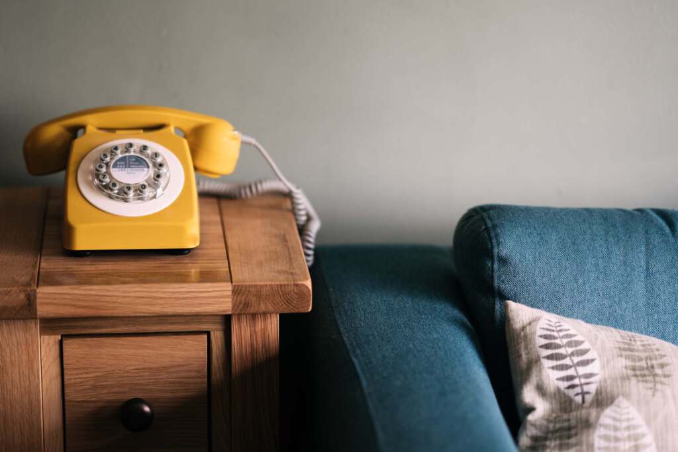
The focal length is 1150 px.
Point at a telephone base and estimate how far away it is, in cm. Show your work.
Pixel: (145, 251)
Opposite edges: (66, 252), (191, 249)
Size in pixels = √((191 - 66)² + (252 - 249)²) = 125 px
Real size ≈ 12.8 cm
Distance = focal length × real size / size in pixels = 1150 × 12.8 / 125 = 117.8 cm
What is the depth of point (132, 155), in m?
1.197
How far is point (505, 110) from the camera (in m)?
1.432
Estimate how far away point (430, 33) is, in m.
1.382
